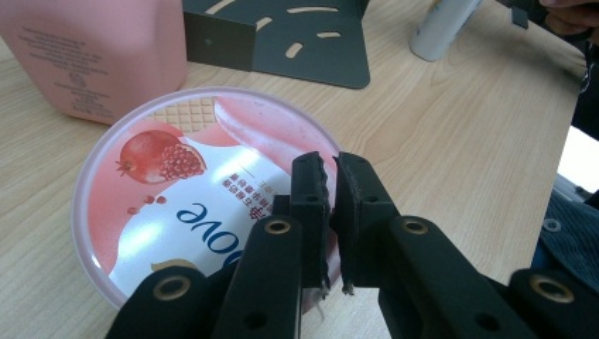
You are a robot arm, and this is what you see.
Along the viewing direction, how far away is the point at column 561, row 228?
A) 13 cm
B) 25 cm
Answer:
B
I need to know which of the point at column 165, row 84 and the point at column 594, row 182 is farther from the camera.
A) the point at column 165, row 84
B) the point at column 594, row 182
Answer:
B
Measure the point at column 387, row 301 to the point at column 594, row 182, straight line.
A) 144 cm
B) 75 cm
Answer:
A
